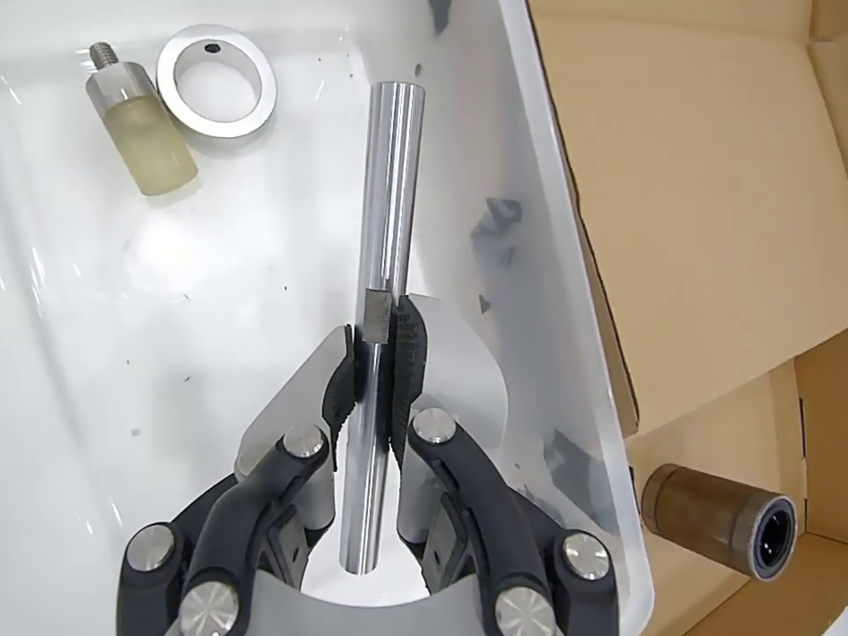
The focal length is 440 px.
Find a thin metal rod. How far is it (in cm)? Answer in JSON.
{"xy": [396, 105], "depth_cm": 11.1}
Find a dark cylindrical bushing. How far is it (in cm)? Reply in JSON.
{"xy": [738, 526], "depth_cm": 23.1}
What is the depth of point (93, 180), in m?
0.18
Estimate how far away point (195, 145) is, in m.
0.20
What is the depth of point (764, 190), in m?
0.25
